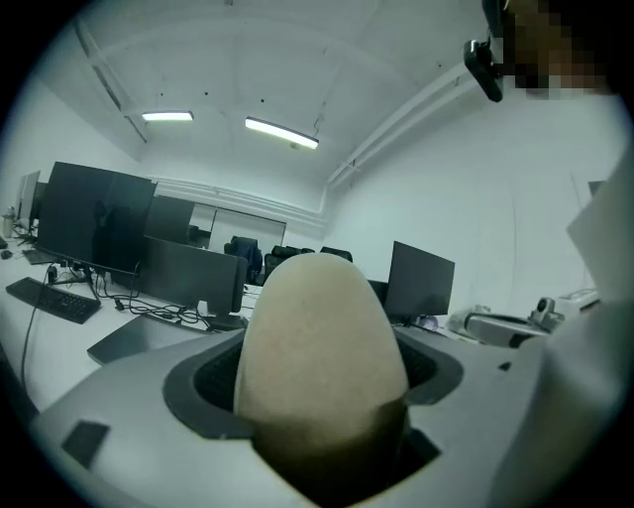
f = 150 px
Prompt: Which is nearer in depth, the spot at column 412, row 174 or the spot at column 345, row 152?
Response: The spot at column 412, row 174

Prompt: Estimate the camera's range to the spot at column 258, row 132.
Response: 7.7 feet

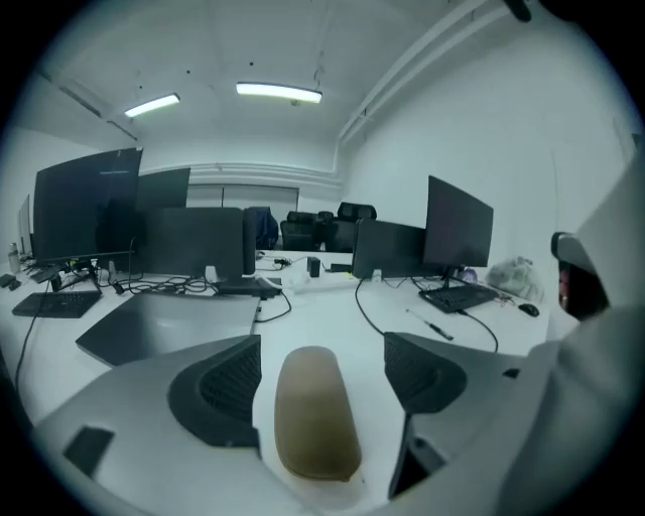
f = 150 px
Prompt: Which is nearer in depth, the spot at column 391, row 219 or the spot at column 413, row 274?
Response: The spot at column 413, row 274

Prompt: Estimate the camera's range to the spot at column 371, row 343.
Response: 0.9 feet

